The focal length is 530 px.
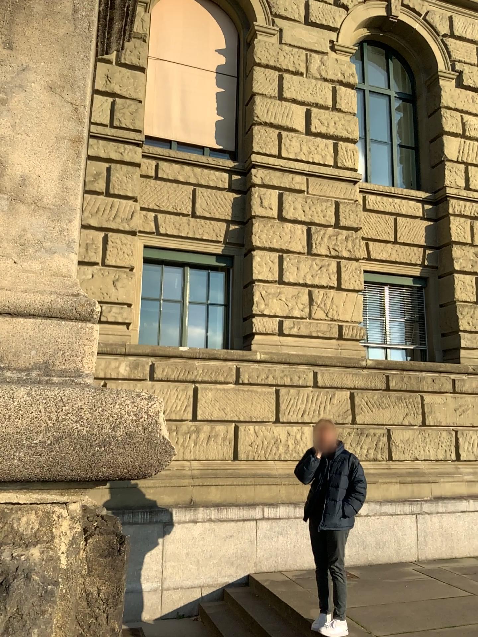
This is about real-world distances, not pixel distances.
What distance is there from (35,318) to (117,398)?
10.4 inches

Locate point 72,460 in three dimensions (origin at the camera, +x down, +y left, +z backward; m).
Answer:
(0.23, 0.25, -0.81)

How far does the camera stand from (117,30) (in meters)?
1.50

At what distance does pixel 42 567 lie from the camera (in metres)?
0.85

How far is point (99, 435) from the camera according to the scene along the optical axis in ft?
2.67

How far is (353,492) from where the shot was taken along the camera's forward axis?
4.78 m

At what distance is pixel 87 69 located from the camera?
114cm

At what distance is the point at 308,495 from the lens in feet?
16.3

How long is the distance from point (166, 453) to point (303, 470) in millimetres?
4383

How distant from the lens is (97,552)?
0.95 meters

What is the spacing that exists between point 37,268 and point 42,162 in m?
0.22

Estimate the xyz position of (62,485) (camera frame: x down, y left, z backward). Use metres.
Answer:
(0.30, 0.30, -0.92)

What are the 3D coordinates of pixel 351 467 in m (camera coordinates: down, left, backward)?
(1.42, -1.03, -4.84)

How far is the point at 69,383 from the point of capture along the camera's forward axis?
0.88 m

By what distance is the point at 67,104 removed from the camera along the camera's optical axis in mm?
1097
